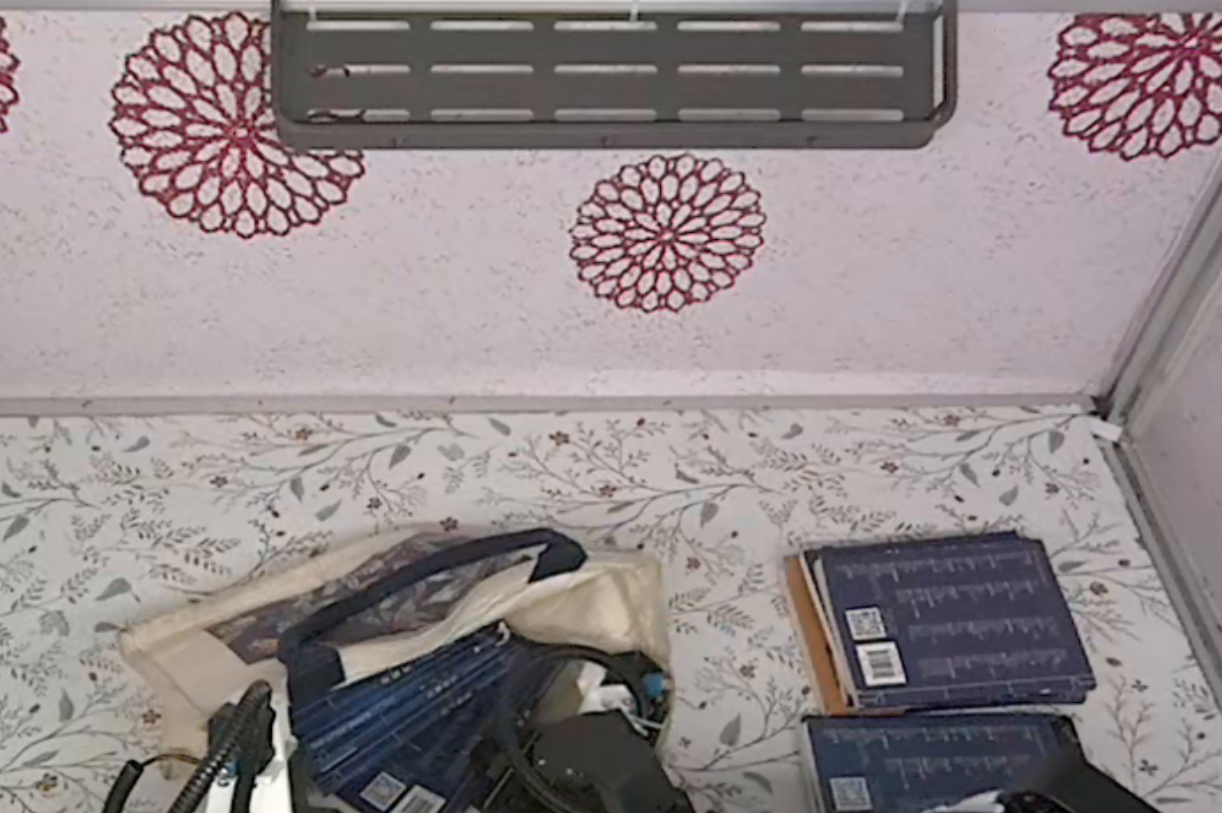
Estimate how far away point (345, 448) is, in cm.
120.9
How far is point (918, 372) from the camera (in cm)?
127.3
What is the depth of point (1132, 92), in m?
1.040
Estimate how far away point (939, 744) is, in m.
0.979
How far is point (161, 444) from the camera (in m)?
1.214
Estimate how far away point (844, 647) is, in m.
1.005
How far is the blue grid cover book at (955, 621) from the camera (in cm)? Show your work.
Physical size ≈ 18.9 cm
Edge pixels: (835, 626), (1075, 616)
Size in the image = √((1075 - 835)² + (626 - 616)²) = 240 px
Focal length ≈ 1320 px
Depth = focal length · physical size / size in the image = 1320 · 18.9 / 240 = 103.9 cm
